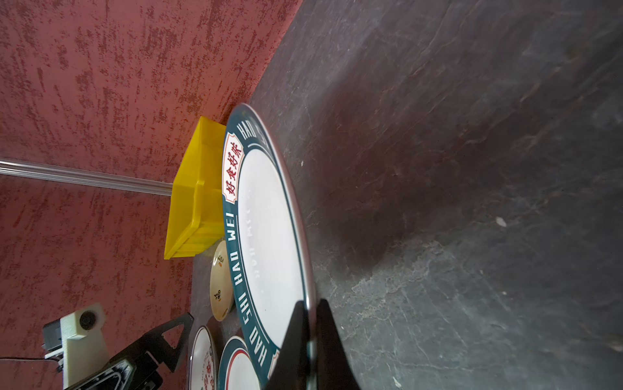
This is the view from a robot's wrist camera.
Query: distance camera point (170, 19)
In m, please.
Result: around 0.41 m
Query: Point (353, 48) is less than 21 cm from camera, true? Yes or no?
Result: no
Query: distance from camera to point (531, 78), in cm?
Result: around 14 cm
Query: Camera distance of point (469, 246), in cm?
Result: around 15 cm
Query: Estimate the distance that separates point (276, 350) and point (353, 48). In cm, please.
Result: around 31 cm
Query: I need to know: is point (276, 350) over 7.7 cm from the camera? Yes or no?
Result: yes
